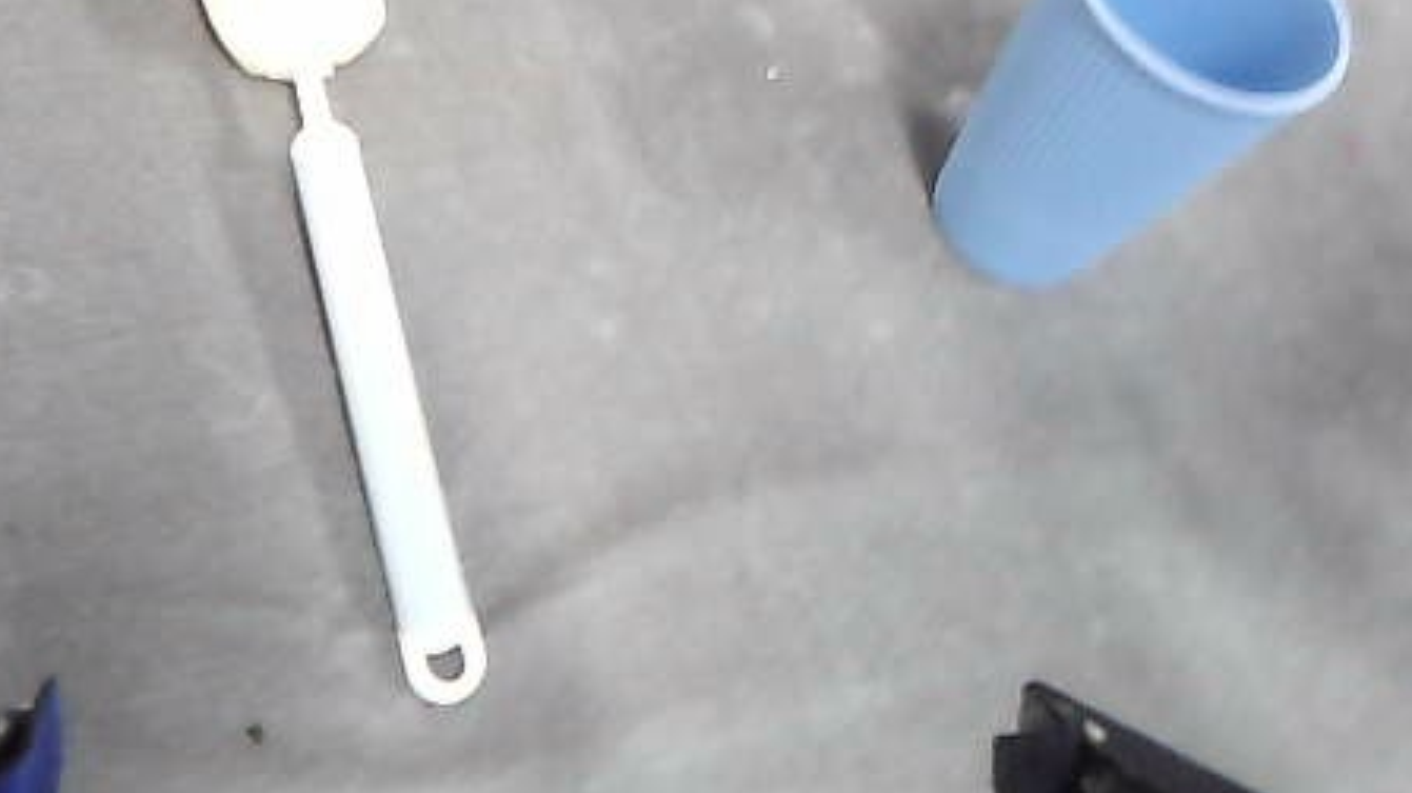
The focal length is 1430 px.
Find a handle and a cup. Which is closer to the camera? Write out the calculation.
Handle: at (440, 642), depth ≈ 36.0 cm
Cup: at (1186, 26), depth ≈ 41.8 cm
Comparison: 36.0 < 41.8
Answer: handle
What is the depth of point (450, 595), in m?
0.361
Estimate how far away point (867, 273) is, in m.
0.457
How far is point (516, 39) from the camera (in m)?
0.470
